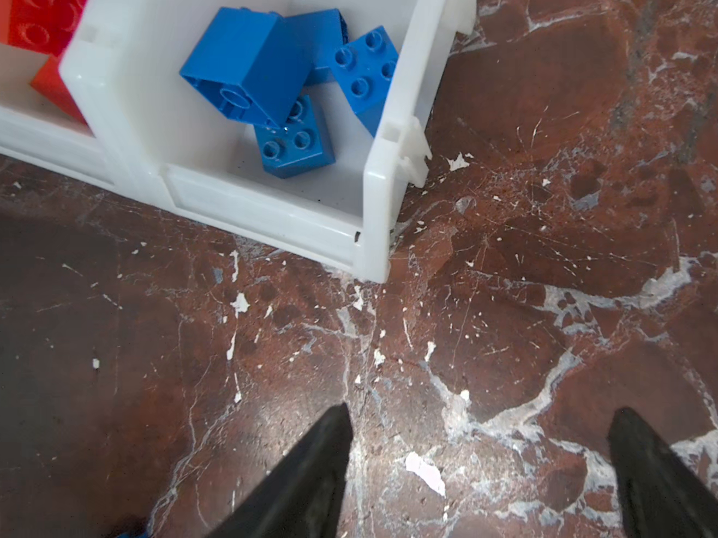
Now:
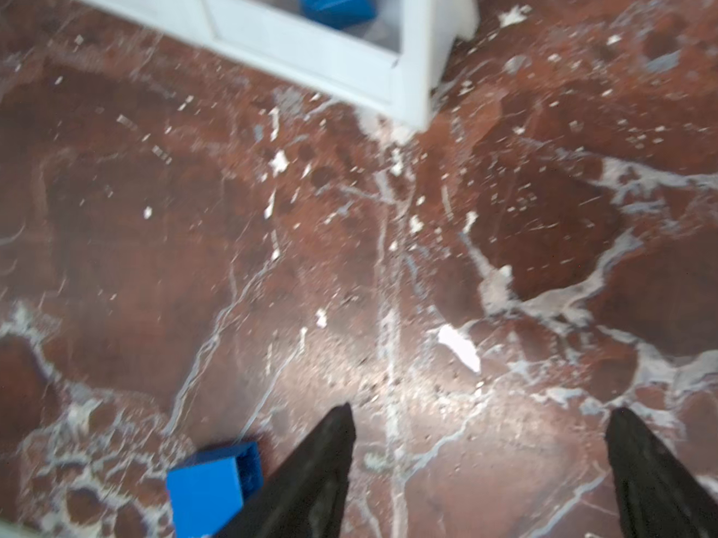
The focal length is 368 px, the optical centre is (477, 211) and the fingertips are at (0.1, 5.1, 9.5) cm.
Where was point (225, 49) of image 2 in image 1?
[186, 215]
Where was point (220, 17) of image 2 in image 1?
[183, 190]
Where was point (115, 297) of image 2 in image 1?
[56, 458]
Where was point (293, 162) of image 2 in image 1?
[255, 303]
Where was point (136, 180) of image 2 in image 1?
[82, 330]
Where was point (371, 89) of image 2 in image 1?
[335, 251]
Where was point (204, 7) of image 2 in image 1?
[167, 182]
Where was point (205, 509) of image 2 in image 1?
out of view
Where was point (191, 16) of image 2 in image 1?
[152, 187]
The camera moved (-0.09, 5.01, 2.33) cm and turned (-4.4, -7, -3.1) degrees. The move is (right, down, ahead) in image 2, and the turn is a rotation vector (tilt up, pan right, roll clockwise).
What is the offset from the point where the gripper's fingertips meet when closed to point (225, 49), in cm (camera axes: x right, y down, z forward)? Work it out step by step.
Same point in image 1: (186, 215)
Lens distortion: small, but non-square pixels can throw off triangulation
Depth by eye ≈ 17.1 cm
Right of the camera ≈ -11.7 cm
Down from the camera ≈ -7.0 cm
Offset = (right, down, depth) - fingertips = (-11.7, -7.0, 17.1) - (0.1, 5.1, 9.5) = (-11.8, -12.1, 7.6) cm
Between the fingers? no
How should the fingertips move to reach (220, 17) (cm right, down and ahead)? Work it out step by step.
Same point in image 1: (183, 190)
Lens distortion: small, but non-square pixels can throw off triangulation
Depth by eye ≈ 16.1 cm
Right of the camera ≈ -11.2 cm
Down from the camera ≈ -8.0 cm
Offset = (right, down, depth) - fingertips = (-11.2, -8.0, 16.1) - (0.1, 5.1, 9.5) = (-11.3, -13.1, 6.6) cm
Between the fingers? no
